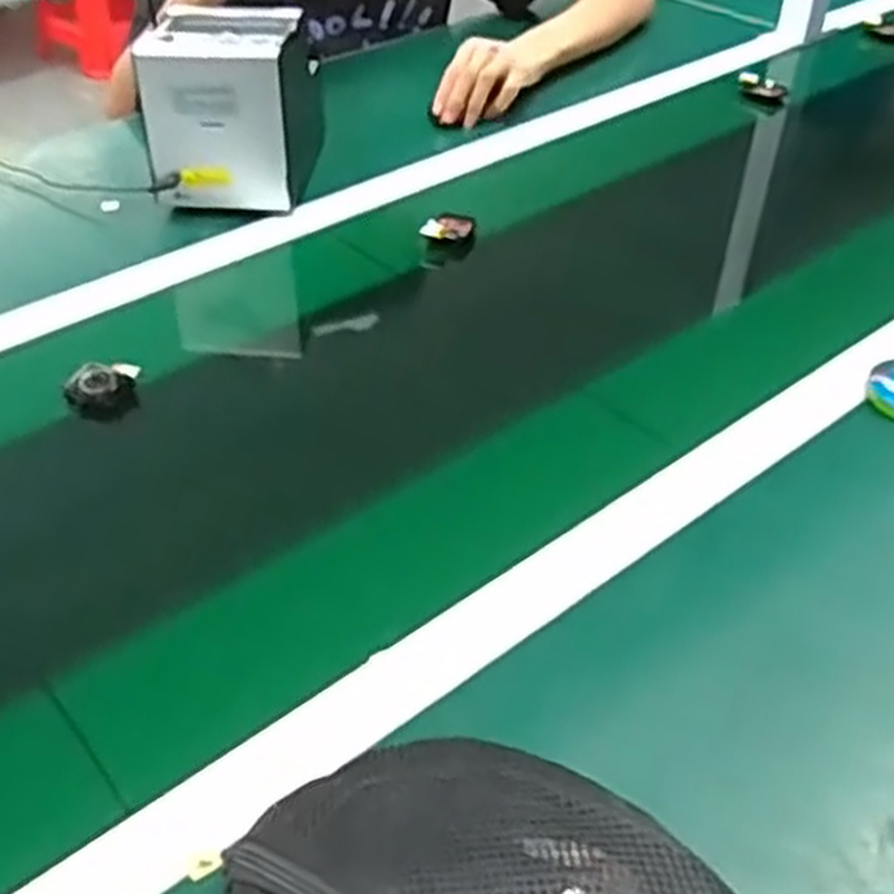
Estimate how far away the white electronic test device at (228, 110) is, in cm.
95.6
